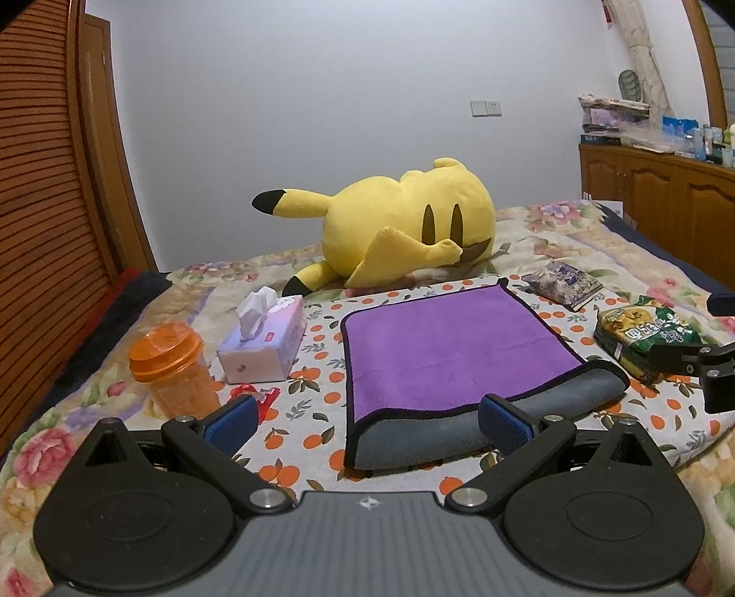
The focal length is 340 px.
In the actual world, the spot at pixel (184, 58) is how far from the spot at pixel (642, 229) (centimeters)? 253.4 centimeters
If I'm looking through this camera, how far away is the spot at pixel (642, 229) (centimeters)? 124.6 centimeters
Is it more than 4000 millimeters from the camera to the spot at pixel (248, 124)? no
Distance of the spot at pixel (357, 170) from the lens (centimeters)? 162.6 centimeters
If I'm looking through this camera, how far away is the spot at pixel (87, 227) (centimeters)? 65.0 centimeters
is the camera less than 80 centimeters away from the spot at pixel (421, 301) yes
